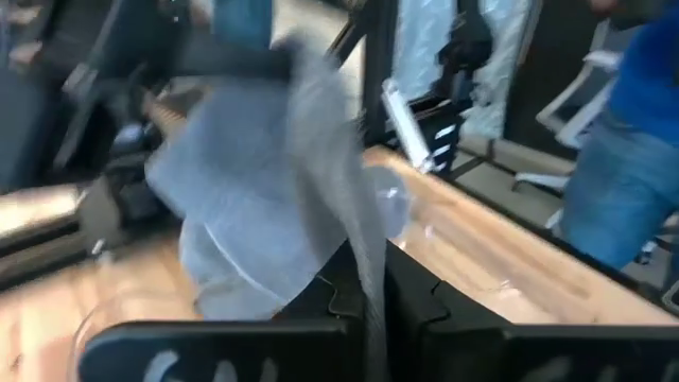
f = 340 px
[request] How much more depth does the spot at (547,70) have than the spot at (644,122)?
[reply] Around 1310 mm deeper.
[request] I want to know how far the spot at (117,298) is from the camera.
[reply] Maybe 331 mm.
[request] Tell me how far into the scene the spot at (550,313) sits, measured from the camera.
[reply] Estimated at 330 mm.
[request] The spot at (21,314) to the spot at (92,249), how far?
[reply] Looks like 76 mm.
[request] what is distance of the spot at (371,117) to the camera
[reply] It's 552 mm away.
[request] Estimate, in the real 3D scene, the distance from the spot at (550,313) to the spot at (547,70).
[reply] That's roughly 2017 mm.
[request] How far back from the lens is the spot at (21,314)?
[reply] I'd estimate 315 mm.
